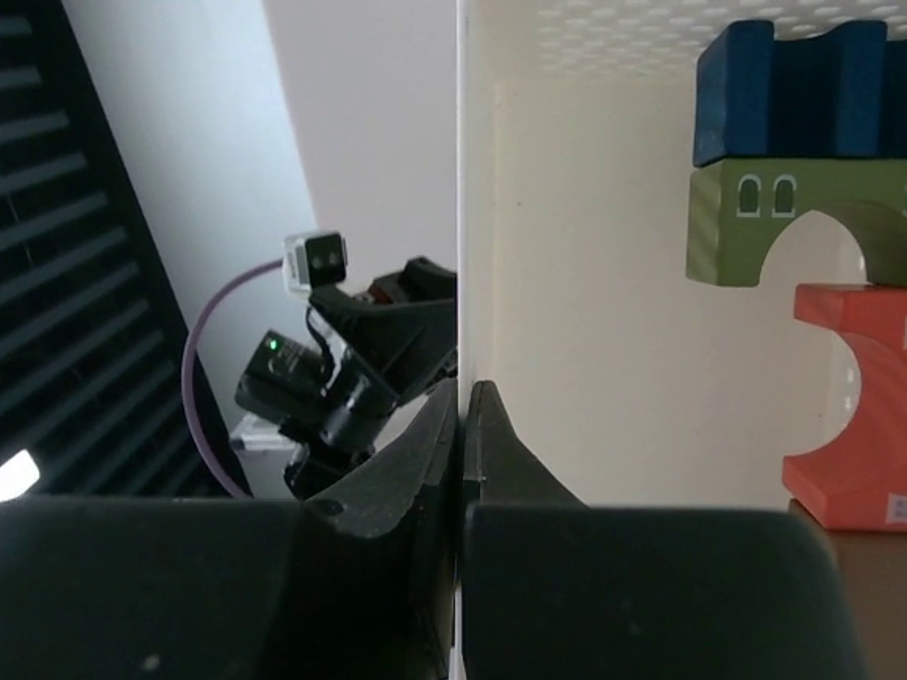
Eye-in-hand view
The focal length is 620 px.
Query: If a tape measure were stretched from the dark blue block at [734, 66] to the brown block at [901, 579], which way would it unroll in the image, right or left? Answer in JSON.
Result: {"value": "right"}
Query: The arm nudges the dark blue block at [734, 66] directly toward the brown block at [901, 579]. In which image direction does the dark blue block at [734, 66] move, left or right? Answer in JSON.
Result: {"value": "right"}
